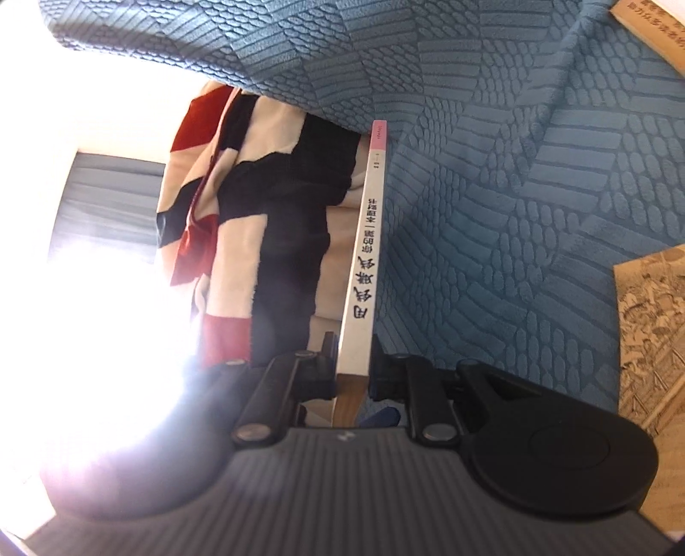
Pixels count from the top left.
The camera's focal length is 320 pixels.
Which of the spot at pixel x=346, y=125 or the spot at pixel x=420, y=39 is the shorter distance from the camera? spot at pixel x=420, y=39
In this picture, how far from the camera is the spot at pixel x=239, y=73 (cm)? 30.2
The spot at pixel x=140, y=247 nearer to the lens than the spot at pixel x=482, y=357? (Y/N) N.
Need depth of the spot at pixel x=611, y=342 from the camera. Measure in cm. 10.8
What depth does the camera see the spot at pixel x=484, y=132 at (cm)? 20.6
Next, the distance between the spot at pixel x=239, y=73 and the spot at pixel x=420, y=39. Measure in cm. 20.5
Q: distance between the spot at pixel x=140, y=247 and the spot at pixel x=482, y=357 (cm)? 320.0
